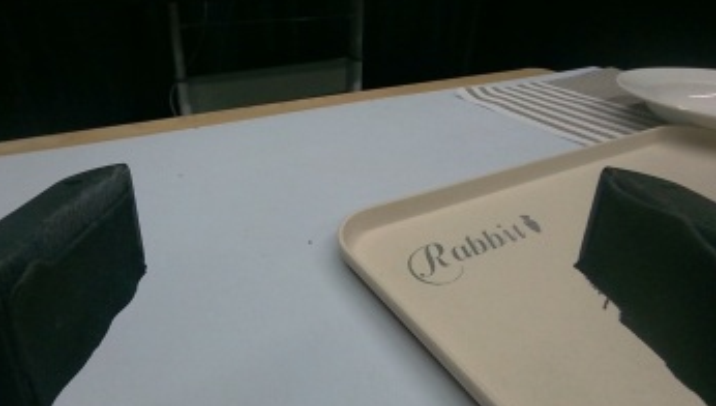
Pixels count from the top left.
Comparing the spot at 276,21 with the spot at 470,222, the nearer to the camera is the spot at 470,222.
Comparing the spot at 503,92 and the spot at 48,23, the smaller distance from the camera belongs to the spot at 503,92.
